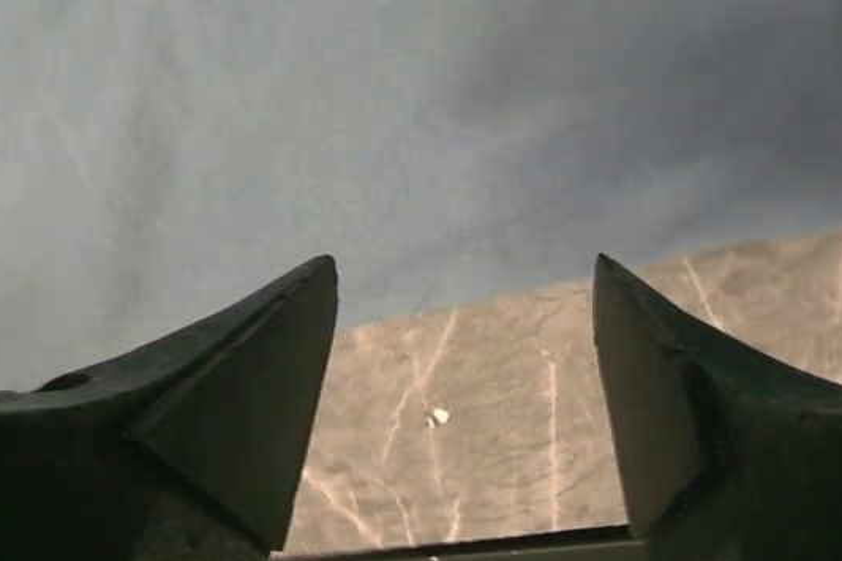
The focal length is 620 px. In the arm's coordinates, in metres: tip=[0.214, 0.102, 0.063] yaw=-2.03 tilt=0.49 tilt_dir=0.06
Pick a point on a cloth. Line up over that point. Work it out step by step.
Cloth: pixel (460, 59)
Going straight down, the gripper lands at: (514, 181)
Error right in the picture: about -0.018 m
Error up in the picture: about 0.038 m
Picture right, in the arm's axes = (cos(yaw), sin(yaw)) = (cos(-2.03), sin(-2.03)) = (-0.443, -0.896)
Picture up, in the arm's axes = (-sin(yaw), cos(yaw)) = (0.896, -0.443)
Move = error right * picture right + error up * picture up = -0.018 * (-0.443, -0.896) + 0.038 * (0.896, -0.443) = (0.042, -0.001) m
New position = tip + move = (0.214, 0.102) + (0.042, -0.001) = (0.256, 0.101) m
Distance to move = sqrt(0.042^2 + (-0.001)^2) = 0.042 m
Lined up to begin with (within 0.02 m)? 0.042 >= 0.02, so no
